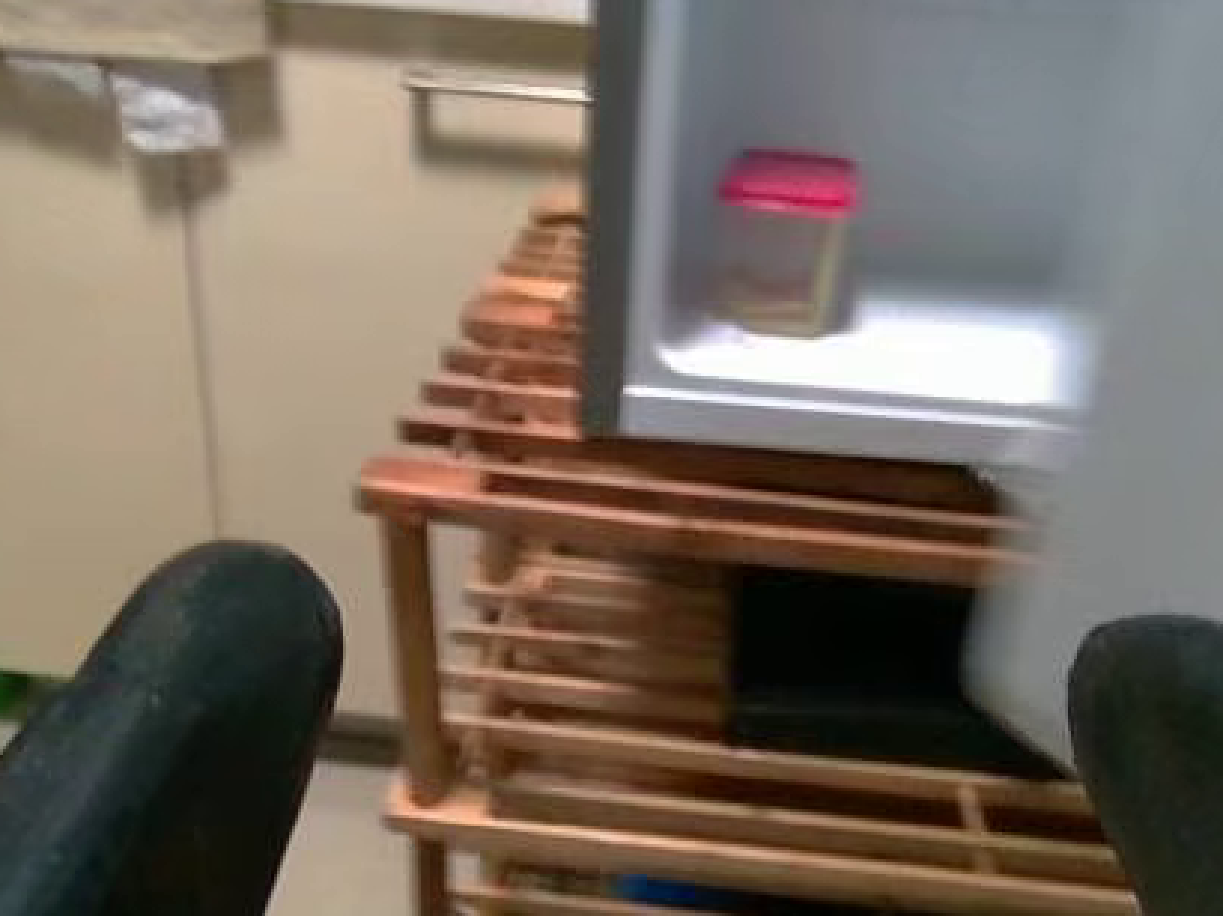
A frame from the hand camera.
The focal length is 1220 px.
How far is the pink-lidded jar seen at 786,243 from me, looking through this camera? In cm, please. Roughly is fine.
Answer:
56cm.
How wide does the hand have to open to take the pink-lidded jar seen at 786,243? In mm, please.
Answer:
60mm.
